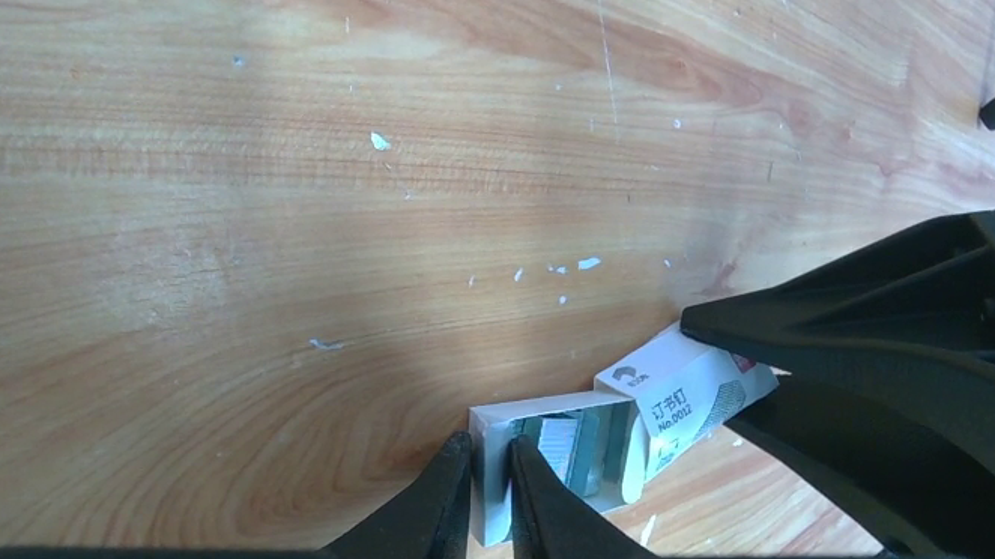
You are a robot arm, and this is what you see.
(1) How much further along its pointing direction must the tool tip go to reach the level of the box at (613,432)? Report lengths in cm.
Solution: Estimated 1.4cm.
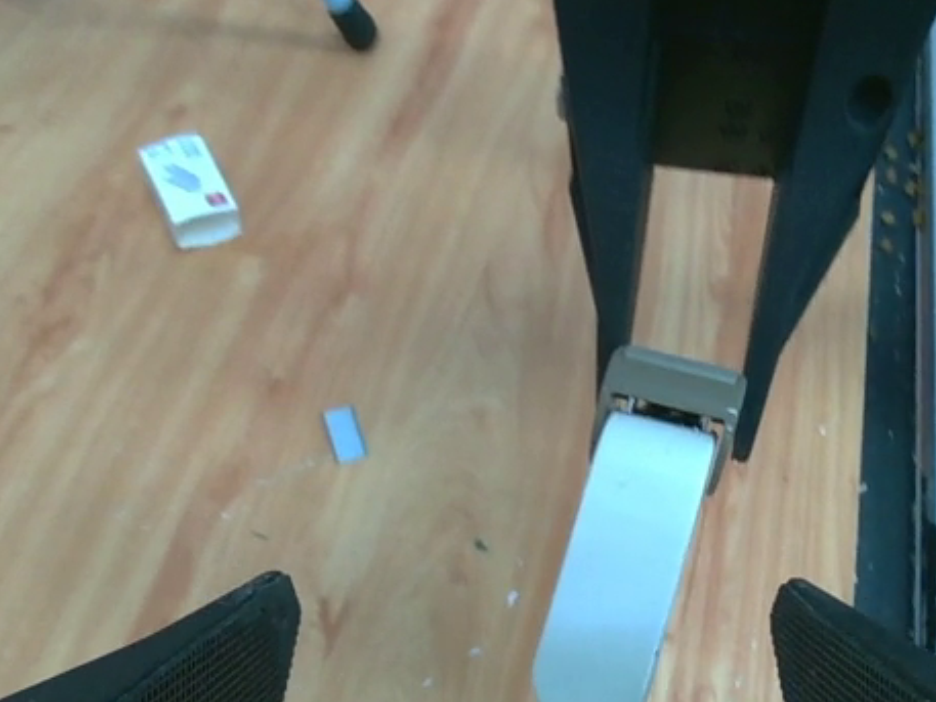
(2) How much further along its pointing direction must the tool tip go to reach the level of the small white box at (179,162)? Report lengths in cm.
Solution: Estimated 29.8cm.
